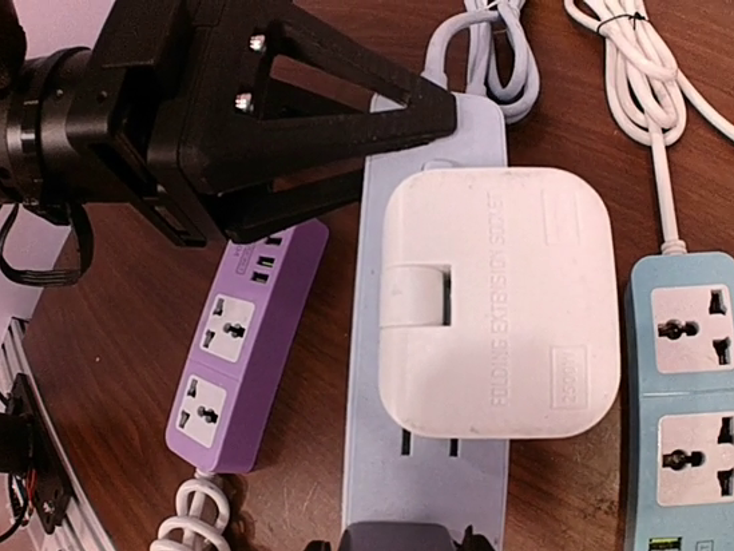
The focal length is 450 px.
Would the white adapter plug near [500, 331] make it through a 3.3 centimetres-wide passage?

no

